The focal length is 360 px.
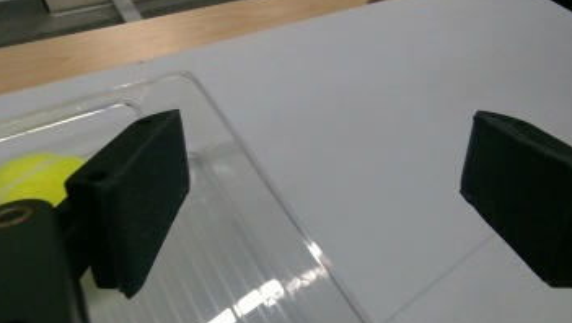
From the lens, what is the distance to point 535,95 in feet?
1.22

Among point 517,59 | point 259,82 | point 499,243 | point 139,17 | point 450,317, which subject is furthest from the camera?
point 139,17

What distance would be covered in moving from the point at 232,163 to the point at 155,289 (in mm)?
102

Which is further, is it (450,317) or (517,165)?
(450,317)

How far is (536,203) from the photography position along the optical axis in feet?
0.25

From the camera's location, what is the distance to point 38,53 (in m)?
0.36

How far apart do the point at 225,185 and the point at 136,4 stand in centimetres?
165.8

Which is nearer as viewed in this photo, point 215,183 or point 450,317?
point 450,317

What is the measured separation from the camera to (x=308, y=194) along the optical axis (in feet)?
0.85

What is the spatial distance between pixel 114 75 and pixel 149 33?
105 millimetres

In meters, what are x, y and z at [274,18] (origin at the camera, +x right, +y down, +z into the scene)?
(-0.014, -0.181, 0.449)

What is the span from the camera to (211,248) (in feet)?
0.75

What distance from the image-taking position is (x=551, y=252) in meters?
0.07

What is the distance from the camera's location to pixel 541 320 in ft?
0.72

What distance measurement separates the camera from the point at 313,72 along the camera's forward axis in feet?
1.16

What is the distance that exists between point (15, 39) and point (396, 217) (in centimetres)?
162.7

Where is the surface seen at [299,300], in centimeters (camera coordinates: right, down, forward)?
(0.8, 8.3, 21.1)

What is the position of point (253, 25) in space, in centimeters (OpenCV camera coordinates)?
(-4.0, -16.7, 43.5)

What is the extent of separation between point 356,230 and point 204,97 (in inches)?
6.89

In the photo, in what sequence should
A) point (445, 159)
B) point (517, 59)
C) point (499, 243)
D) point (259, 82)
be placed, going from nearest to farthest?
point (499, 243) → point (445, 159) → point (259, 82) → point (517, 59)

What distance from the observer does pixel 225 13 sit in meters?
0.44

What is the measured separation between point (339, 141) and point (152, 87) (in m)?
0.17

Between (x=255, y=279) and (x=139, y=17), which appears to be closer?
(x=255, y=279)
